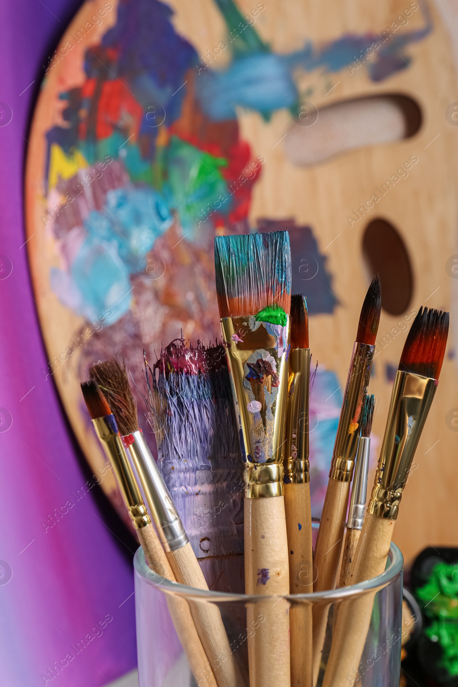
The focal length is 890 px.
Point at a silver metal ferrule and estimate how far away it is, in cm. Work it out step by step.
Location: (156, 493)
Edge pixels: (131, 434), (178, 548)
Size in the image = √((178 - 131)² + (548 - 434)²) = 123 px
Actual size ≈ 3.0 cm
Distance from the camera = focal length × actual size / size in the image = 890 × 3.0 / 123 = 21.7 cm
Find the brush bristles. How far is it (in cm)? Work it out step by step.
Location: (252, 273)
Edge pixels: (232, 317), (272, 232)
Size in the image = √((272 - 232)² + (317 - 232)²) = 94 px
Actual size ≈ 2.4 cm
Distance from the camera = focal length × actual size / size in the image = 890 × 2.4 / 94 = 22.7 cm
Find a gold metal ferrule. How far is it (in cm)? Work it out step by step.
Location: (259, 398)
Edge pixels: (252, 317), (266, 495)
Size in the image = √((266 - 252)² + (495 - 317)²) = 179 px
Actual size ≈ 4.6 cm
Distance from the camera = focal length × actual size / size in the image = 890 × 4.6 / 179 = 22.9 cm
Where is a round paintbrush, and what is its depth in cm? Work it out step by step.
Location: (357, 493)
Edge pixels: (334, 612), (371, 396)
Size in the image = √((371 - 334)² + (612 - 396)²) = 219 px
Actual size ≈ 5.8 cm
Distance from the camera = focal length × actual size / size in the image = 890 × 5.8 / 219 = 23.6 cm
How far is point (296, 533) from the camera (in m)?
0.226
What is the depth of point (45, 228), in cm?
28.8
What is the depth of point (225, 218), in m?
0.311
